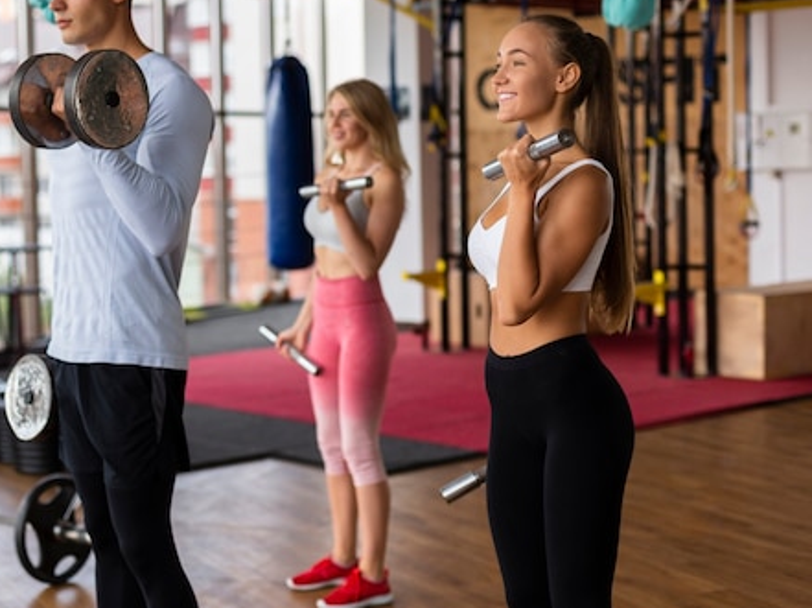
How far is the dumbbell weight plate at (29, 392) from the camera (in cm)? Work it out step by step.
Endpoints: (27, 354), (30, 441)
Real size ≈ 17.3 cm
Apparent size = √((30 − 27)² + (441 − 354)²) = 87 px
Focal length ≈ 1450 px
Depth = focal length × real size ÷ apparent size = 1450 × 17.3 ÷ 87 = 288.3 cm
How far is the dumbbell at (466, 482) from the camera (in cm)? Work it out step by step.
Endpoints: (441, 497), (487, 472)
Real size ≈ 9.6 cm
Apparent size = √((487 − 441)² + (497 − 472)²) = 52 px
Depth = focal length × real size ÷ apparent size = 1450 × 9.6 ÷ 52 = 267.7 cm
